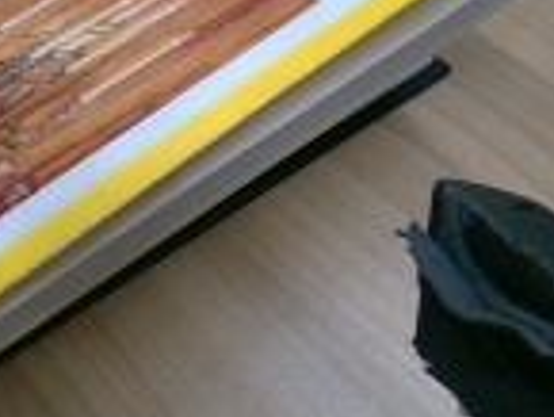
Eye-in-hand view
Prompt: If you measured from the camera, would pixel (387,143) or pixel (70,357) be closer?
Response: Pixel (70,357).

Prompt: distance from camera to pixel (1,411)?
Response: 6.4 inches.

Prompt: Which one is more distant from the lens: pixel (234,105) or pixel (162,399)?
Response: Pixel (162,399).

Prompt: Depth to pixel (78,40), please.
Response: 5.7 inches.

Prompt: Need depth of pixel (299,128) from the camera.
Response: 6.1 inches.

Prompt: How far does pixel (162,399) sit from pixel (234,105)?
Response: 2.7 inches.

